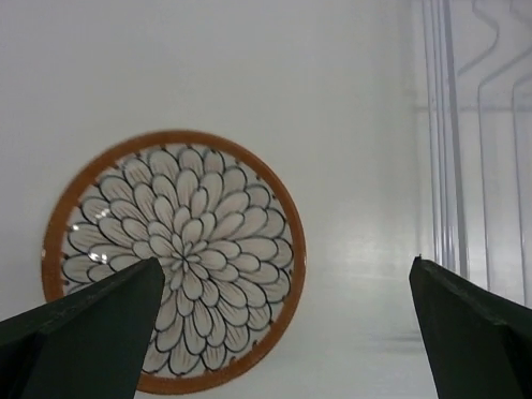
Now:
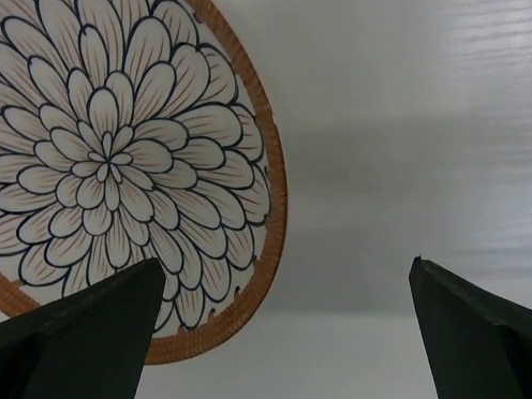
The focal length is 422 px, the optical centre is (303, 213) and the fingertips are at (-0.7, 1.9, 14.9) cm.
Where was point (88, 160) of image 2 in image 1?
[170, 256]
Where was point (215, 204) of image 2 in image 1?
[245, 292]
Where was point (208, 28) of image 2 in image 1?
[279, 202]
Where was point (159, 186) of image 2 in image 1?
[212, 278]
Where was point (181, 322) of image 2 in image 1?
[206, 367]
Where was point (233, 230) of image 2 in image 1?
[255, 308]
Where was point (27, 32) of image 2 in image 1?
[164, 183]
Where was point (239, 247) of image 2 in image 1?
[258, 317]
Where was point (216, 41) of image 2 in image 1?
[280, 208]
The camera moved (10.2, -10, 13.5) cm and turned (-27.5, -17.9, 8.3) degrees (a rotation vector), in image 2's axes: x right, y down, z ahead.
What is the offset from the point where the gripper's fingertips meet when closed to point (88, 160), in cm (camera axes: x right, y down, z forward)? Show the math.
In image 1: (170, 256)
Lens distortion: small
With the camera's turn undone = (170, 256) rotated by (27.5, 17.9, -8.3) degrees = (297, 57)
Shift in x = 297 − 88 = 209 px
Pixels from centre = 297 − 303 = -6 px
Depth = (focal length × move right − pixels from centre × move ahead) / shift = (422 × 10.2 − (-6) × 13.5) / 209 = (4304.4 − (-81)) / 209 = 4385.4 / 209 = 21.0 cm
Right of the camera = (x − centre x) × depth / focal length = (88 − 303) × 21.0 / 422 = -10.7 cm
Down from the camera = (y − centre y) × depth / focal length = (160 − 213) × 21.0 / 422 = -2.6 cm
Offset = (right, down, depth) − fingertips = (-10.7, -2.6, 21.0) − (-0.7, 1.9, 14.9) = (-10.0, -4.5, 6.1) cm
Would the fingertips close on that exact spot? no
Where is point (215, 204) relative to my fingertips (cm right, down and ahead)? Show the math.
In image 1: (245, 292)
Lens distortion: small
With the camera's turn undone = (245, 292) rotated by (27.5, 17.9, -8.3) degrees = (377, 81)
Shift in x = 377 − 215 = 162 px
Pixels from centre = 377 − 303 = 74 px
Depth = (focal length × move right − pixels from centre × move ahead) / shift = (422 × 10.2 − 74 × 13.5) / 162 = (4304.4 − 999) / 162 = 3305.4 / 162 = 20.4 cm
Right of the camera = (x − centre x) × depth / focal length = (215 − 303) × 20.4 / 422 = -4.3 cm
Down from the camera = (y − centre y) × depth / focal length = (204 − 213) × 20.4 / 422 = -0.4 cm
Offset = (right, down, depth) − fingertips = (-4.3, -0.4, 20.4) − (-0.7, 1.9, 14.9) = (-3.6, -2.3, 5.5) cm
Would the fingertips close on that exact spot? no
